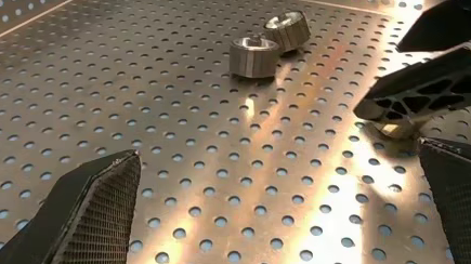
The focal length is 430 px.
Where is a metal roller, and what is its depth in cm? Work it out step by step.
Position in the image: (253, 54)
Edges: (230, 56), (278, 56)
Size in the image = 278 - 230 = 48 px
Actual size ~ 3.4 cm
Distance from the camera = focal length * actual size / size in the image = 430 * 3.4 / 48 = 30.5 cm
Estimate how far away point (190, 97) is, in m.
0.281
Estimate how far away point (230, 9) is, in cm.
39.5
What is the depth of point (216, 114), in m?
0.269
